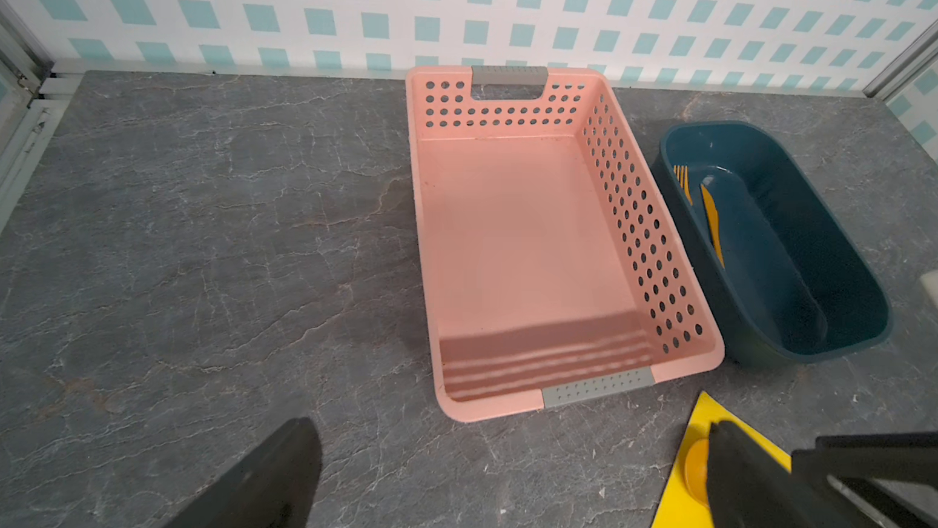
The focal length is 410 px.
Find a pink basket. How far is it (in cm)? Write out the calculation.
Location: (568, 312)
Opposite edges: (419, 247), (670, 217)
Apparent span = √((670 − 419)² + (247 − 217)²) = 253 px
Physical span ≈ 22.7 cm
Distance from the camera = focal length × physical span ÷ apparent span = 410 × 22.7 ÷ 253 = 36.8 cm
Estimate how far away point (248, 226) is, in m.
0.365
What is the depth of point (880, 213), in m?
0.538
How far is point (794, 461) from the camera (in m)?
0.220
